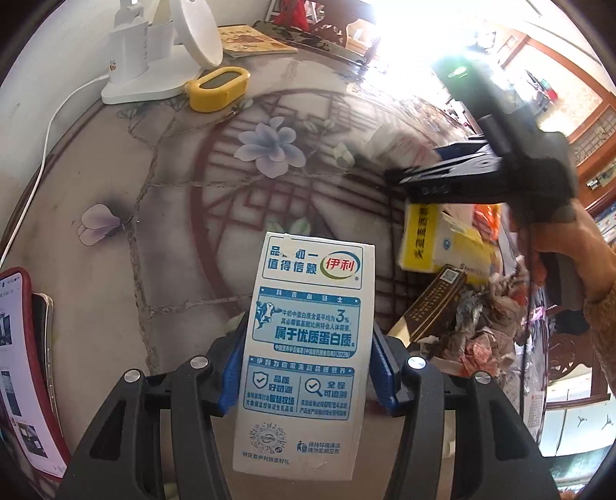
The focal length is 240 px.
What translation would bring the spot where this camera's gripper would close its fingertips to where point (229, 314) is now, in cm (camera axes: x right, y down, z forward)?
(-5.0, 0.1, 1.4)

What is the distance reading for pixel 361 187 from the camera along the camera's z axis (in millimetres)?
226

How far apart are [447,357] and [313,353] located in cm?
12.4

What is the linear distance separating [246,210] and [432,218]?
0.148 metres

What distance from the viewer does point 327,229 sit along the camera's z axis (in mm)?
193

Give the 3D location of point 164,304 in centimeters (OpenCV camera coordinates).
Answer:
(-9.3, 2.9, 13.2)

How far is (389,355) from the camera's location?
0.081m

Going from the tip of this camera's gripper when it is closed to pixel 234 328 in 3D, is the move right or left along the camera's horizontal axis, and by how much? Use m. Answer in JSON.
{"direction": "left", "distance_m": 0.047}

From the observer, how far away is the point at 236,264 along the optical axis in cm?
15.8

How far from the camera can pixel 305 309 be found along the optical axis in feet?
0.305

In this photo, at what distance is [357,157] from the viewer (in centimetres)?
24.6

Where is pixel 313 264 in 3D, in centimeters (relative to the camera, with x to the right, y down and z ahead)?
(0.2, 0.2, 9.9)

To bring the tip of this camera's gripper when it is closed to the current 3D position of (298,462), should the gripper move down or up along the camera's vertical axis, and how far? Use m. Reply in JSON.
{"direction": "down", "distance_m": 0.047}

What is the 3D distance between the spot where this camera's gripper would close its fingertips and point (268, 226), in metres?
0.081

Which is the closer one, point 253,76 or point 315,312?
point 315,312

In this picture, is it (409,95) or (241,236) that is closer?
(241,236)

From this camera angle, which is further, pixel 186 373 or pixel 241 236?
pixel 241 236

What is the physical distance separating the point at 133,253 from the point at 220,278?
0.070 meters

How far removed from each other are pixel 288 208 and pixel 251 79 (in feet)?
0.764

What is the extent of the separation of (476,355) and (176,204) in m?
0.240

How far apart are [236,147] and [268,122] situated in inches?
2.26

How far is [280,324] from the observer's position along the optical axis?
0.297 feet

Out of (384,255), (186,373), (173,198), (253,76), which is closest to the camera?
(186,373)

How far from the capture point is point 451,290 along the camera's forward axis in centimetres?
15.5

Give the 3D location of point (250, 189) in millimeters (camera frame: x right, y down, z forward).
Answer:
(-47, -58, 185)

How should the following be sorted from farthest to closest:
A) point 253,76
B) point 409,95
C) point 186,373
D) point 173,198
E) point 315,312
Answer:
point 409,95 → point 253,76 → point 173,198 → point 315,312 → point 186,373

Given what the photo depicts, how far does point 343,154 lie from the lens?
0.240 meters
